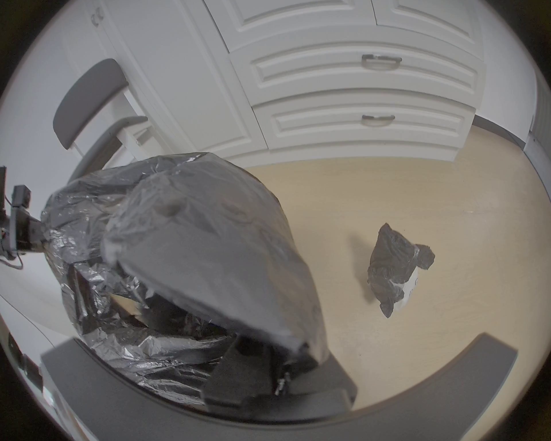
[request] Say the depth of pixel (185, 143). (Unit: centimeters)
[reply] about 57.4 cm
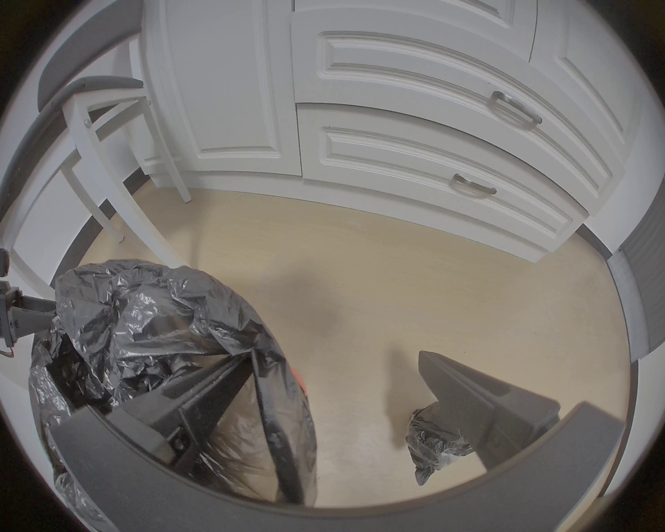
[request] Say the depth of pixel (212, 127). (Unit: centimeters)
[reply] about 33.9 cm
